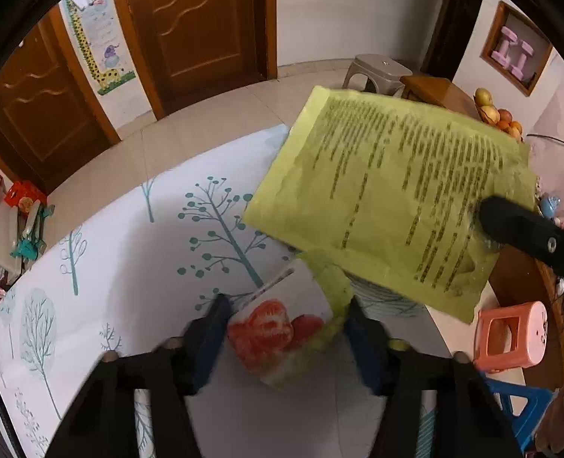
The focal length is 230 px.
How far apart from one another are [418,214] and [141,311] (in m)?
0.161

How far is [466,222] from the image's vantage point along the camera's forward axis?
2.73 inches

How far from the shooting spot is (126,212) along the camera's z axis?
0.155 metres

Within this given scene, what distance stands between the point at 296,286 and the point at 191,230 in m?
0.083

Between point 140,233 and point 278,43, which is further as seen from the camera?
point 278,43

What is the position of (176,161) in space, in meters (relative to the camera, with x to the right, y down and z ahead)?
(-0.541, -0.357, 1.072)

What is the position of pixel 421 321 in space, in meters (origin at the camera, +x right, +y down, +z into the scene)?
(0.089, 0.057, 0.118)

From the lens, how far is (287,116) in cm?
122.4

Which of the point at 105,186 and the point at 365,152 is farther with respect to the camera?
the point at 105,186

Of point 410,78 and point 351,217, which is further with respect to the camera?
point 410,78

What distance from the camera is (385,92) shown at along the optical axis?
83.2 centimetres

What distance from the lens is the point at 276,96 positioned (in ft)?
4.392

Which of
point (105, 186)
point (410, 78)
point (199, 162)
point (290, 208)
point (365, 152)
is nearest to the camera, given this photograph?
point (365, 152)

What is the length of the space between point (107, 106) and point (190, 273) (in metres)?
1.527

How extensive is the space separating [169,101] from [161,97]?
0.090 m

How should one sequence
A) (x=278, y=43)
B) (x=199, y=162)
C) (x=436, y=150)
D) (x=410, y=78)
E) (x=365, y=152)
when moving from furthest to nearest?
1. (x=278, y=43)
2. (x=410, y=78)
3. (x=199, y=162)
4. (x=365, y=152)
5. (x=436, y=150)

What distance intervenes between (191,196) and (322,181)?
97mm

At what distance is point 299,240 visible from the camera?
13.0 cm

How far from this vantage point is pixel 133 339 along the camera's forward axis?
112 mm

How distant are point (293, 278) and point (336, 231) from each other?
31 millimetres

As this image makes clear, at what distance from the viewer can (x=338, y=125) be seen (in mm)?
116

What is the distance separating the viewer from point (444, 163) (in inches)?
3.10

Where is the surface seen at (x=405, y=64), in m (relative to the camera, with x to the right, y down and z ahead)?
(1.383, -1.891, 1.831)
